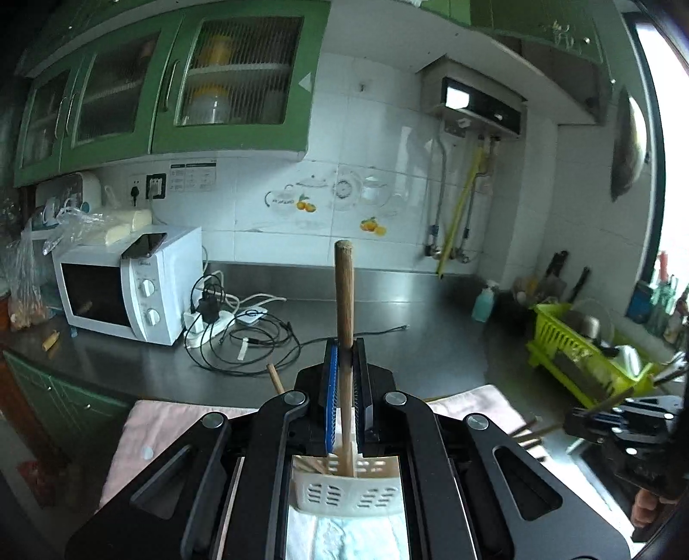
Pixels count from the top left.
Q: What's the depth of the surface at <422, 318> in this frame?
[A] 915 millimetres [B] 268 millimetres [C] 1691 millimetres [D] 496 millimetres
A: A
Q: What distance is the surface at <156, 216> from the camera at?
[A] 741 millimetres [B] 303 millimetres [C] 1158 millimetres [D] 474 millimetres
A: A
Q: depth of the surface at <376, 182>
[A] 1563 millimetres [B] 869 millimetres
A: B
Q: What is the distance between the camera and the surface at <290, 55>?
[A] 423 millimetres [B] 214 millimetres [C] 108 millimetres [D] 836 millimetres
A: A
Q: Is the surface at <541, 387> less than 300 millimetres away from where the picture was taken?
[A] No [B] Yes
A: A
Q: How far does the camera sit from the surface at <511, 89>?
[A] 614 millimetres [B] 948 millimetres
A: A
